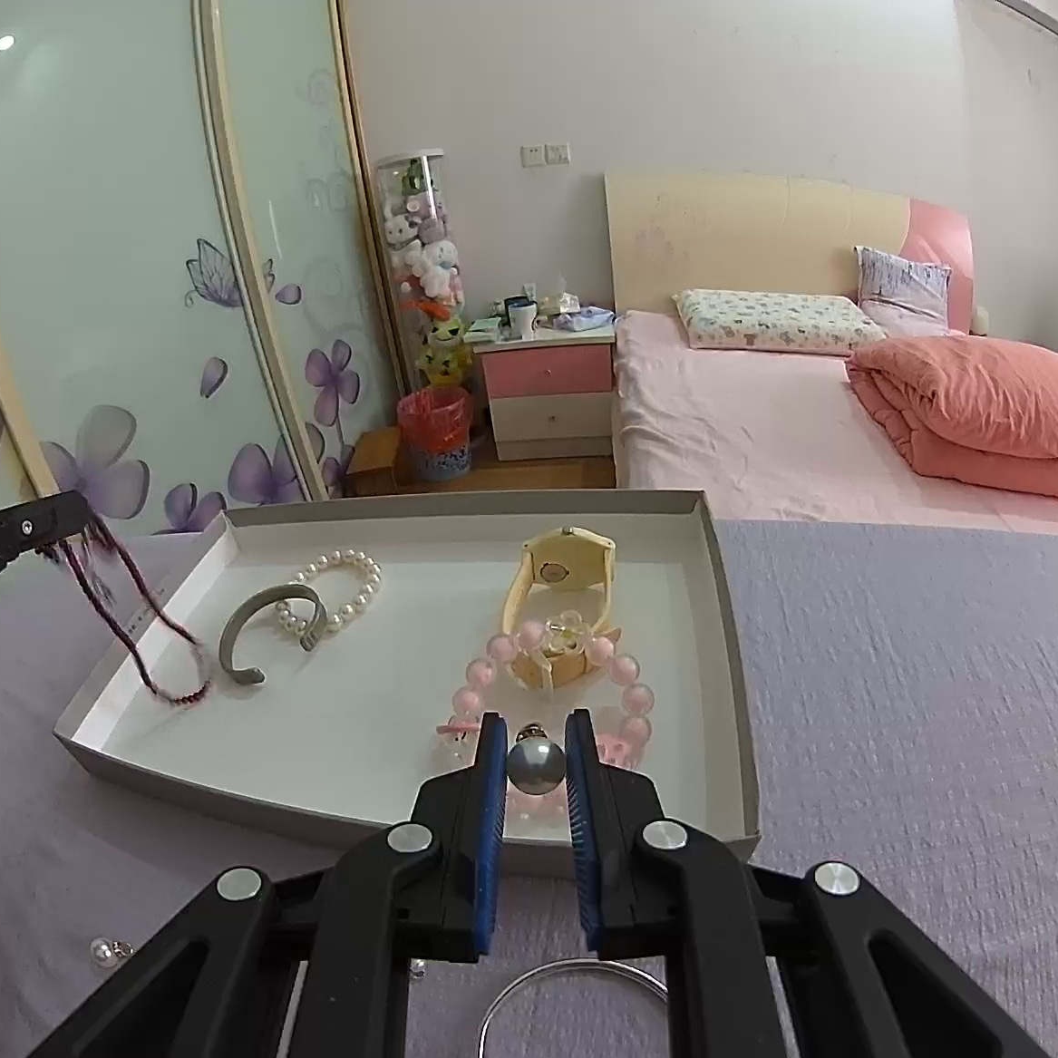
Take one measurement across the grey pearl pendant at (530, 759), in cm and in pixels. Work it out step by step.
True span ≈ 1.3 cm
Edge pixels: (515, 744), (556, 785)
Apparent span = √((556 - 515)² + (785 - 744)²) = 58 px
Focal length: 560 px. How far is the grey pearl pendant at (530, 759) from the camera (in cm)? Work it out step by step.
Depth = focal length × true span / apparent span = 560 × 1.3 / 58 = 12.6 cm
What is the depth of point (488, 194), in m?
1.683
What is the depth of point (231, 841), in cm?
19.7
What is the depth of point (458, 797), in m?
0.091
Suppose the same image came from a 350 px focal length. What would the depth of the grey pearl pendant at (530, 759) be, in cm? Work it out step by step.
Depth = focal length × true span / apparent span = 350 × 1.3 / 58 = 7.8 cm
